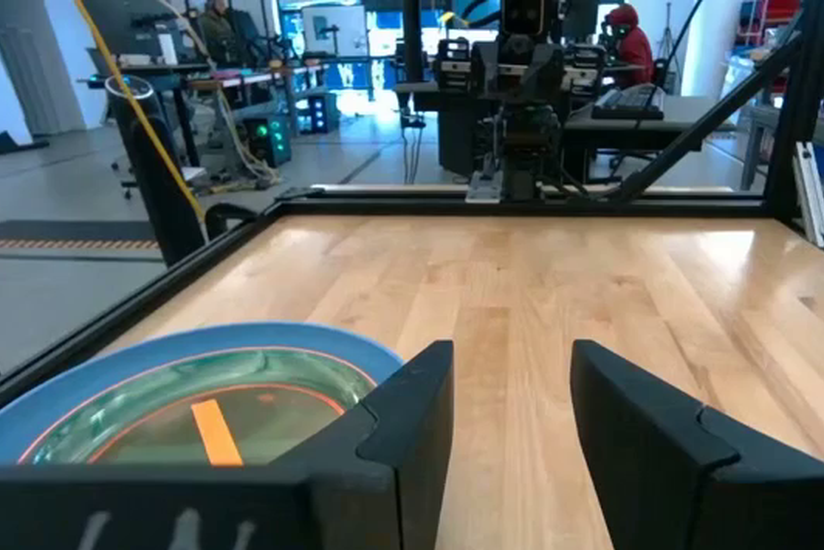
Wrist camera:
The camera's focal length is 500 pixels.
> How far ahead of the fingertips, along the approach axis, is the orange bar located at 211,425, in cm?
About 11.8 cm
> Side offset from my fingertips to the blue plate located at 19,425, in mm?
213 mm to the left
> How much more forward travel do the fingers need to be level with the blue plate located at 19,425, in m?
About 0.092 m
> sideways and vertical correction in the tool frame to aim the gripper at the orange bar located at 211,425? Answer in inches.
5.6 in to the left, 3.9 in down
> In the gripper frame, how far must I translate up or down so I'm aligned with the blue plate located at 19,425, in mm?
81 mm down
